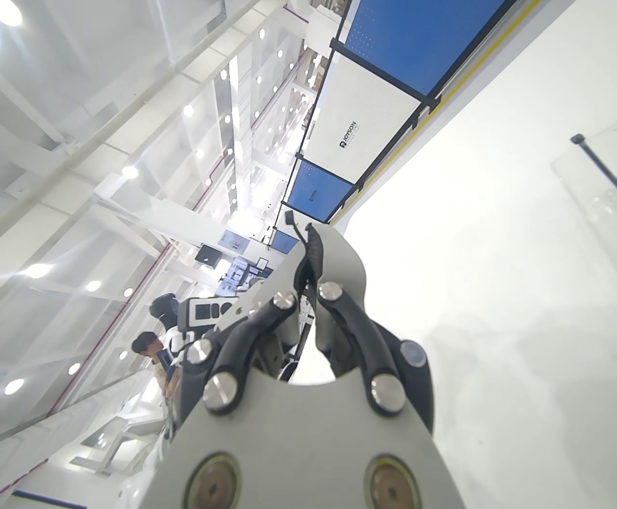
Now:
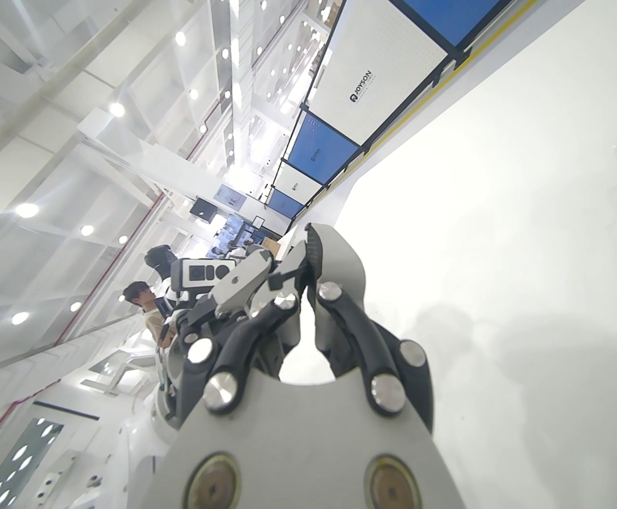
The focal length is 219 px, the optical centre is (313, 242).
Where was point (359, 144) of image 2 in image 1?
[353, 183]
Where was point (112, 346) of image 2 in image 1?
[109, 412]
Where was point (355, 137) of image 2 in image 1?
[347, 176]
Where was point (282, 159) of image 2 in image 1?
[282, 202]
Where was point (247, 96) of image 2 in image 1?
[247, 151]
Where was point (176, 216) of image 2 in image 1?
[182, 264]
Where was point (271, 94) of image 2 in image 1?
[269, 148]
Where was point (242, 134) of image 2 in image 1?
[244, 183]
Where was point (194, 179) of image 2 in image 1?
[199, 227]
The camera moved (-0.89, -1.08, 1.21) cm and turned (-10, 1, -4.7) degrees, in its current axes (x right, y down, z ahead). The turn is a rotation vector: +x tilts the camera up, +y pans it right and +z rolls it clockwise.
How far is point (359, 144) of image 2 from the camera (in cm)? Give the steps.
In image 1: (353, 183)
Lens distortion: small
Corrected for the turn = (353, 183) rotated by (10, -1, 4.7) degrees = (358, 143)
Disparity in x = 358 − 359 = -1 px, too small to triangulate
Estimated depth ≈ 291.5 cm
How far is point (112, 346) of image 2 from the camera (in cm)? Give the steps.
In image 1: (109, 412)
Lens distortion: too large to triangulate
Estimated depth ≈ 549.0 cm
